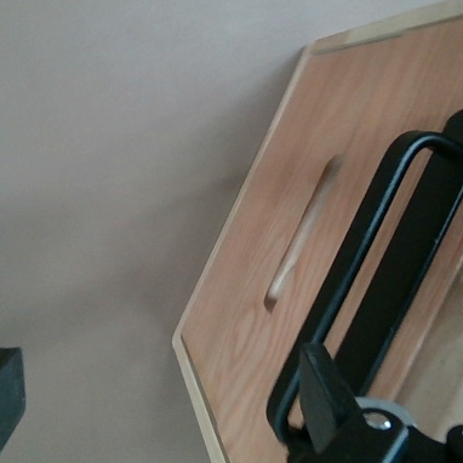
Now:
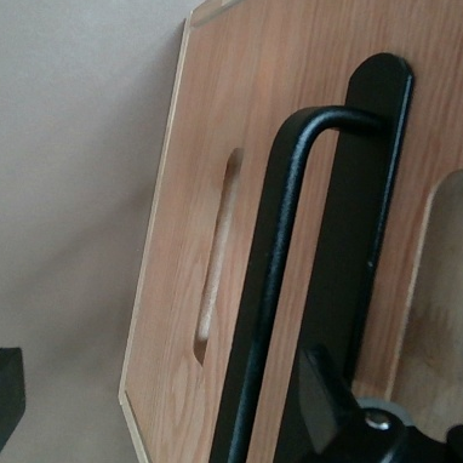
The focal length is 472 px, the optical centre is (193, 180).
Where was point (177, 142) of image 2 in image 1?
[277, 143]
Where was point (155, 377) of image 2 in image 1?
[218, 323]
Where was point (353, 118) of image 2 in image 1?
[447, 143]
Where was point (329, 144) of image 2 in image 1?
[422, 158]
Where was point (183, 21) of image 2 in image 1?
[304, 46]
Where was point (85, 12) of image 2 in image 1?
[229, 23]
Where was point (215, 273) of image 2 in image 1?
[297, 245]
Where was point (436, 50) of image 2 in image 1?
out of view
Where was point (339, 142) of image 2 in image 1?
[431, 159]
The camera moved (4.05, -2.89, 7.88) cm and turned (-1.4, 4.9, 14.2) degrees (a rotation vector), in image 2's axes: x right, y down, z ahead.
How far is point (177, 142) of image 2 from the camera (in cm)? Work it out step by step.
Match in image 1: (277, 143)
Lens distortion: small
Without the rotation = (277, 143) rotated by (1.4, -4.9, -14.2) degrees = (224, 118)
Shift in x = 224 - 177 = 47 px
Pixels from centre = 224 - 193 = 31 px
Depth = (focal length * move right - pixels from centre * move ahead) / shift = (472 * 4.05 - 31 * 7.88) / 47 = (1911.6 - 244.28) / 47 = 1667.32 / 47 = 35.5 cm
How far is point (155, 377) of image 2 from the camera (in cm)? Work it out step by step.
Match in image 1: (218, 323)
Lens distortion: small
Without the rotation = (218, 323) rotated by (1.4, -4.9, -14.2) degrees = (211, 305)
Shift in y = 305 - 377 = -72 px
Pixels from centre = 305 - 180 = 125 px
Depth = (focal length * move down - pixels from centre * move ahead) / shift = (472 * (-2.89) - 125 * 7.88) / (-72) = (-1364.08 - 985) / (-72) = -2349.08 / (-72) = 32.6 cm
